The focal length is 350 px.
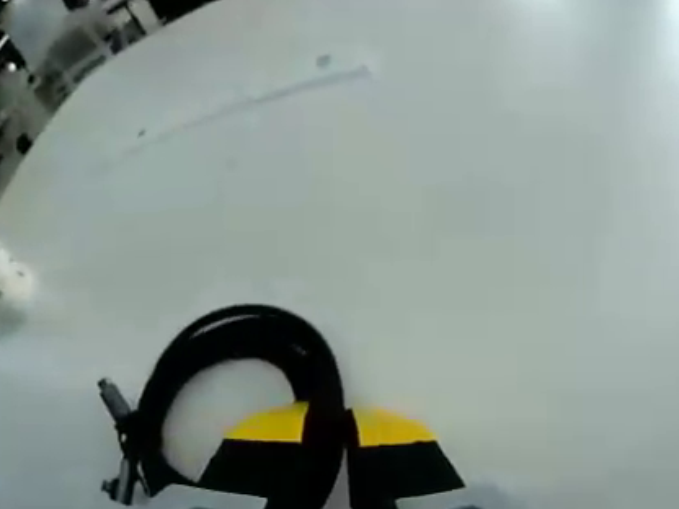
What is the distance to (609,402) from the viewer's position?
9.3 centimetres

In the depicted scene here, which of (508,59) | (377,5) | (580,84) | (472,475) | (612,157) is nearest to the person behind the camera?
(472,475)

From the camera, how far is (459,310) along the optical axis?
0.131 m

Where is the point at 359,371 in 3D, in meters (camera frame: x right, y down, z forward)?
(0.008, 0.045, 0.129)

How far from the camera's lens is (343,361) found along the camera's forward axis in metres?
0.133

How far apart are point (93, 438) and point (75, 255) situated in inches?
6.18

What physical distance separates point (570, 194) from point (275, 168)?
0.549 ft

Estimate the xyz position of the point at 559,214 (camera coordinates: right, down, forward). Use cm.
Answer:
(10.4, -1.9, 14.0)

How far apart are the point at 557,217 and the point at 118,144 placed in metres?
0.394

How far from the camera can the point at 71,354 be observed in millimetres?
172

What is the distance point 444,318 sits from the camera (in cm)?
13.1

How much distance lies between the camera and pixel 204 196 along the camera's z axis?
0.686 ft

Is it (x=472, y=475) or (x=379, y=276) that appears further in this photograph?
(x=379, y=276)

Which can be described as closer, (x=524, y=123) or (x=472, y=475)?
(x=472, y=475)

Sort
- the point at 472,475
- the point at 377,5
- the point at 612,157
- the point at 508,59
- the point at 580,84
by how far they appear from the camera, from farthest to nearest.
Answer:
the point at 377,5
the point at 508,59
the point at 580,84
the point at 612,157
the point at 472,475

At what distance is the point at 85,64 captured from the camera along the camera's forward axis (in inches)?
72.05

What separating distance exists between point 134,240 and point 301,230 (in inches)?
4.95

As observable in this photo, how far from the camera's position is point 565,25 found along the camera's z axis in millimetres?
230

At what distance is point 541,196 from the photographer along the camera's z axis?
14.7 centimetres

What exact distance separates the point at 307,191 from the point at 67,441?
0.215 m

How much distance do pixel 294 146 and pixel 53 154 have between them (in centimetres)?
48.7

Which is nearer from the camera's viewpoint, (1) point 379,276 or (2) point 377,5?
(1) point 379,276

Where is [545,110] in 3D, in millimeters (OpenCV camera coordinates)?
(130, -90, 176)
